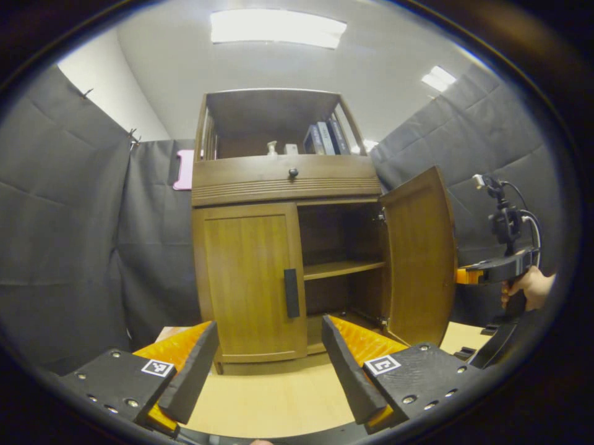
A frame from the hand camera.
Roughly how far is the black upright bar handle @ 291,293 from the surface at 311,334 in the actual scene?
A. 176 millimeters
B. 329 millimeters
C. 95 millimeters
B
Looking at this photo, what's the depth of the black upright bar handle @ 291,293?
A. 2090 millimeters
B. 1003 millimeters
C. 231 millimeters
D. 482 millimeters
D
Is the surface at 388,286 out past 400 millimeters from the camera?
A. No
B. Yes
B
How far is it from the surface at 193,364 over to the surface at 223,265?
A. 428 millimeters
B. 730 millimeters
A
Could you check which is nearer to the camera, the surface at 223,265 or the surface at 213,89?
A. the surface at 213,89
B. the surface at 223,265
B
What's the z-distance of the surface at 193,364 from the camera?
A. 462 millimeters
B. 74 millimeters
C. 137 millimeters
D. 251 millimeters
B
